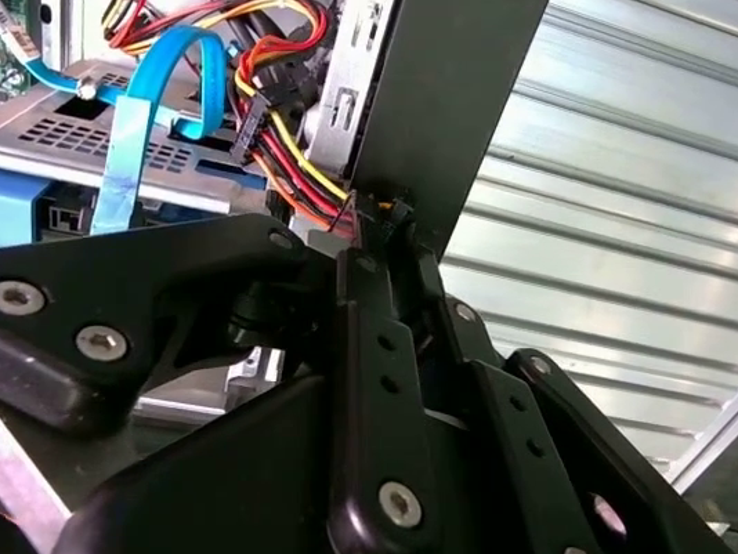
The z-distance from the camera to the point at 520,332 is 16.8 in.
In this image, the depth of the point at 216,452 is roughly 2.6 in.
The distance between the lens and the point at 622,525 is 3.6 in.
Seen from the camera, of the point at 84,312 and the point at 411,76 the further one is the point at 411,76.
The range from the camera to the point at 366,32 is 5.7 in.
From the lens, the point at 267,241 is about 4.3 in away.
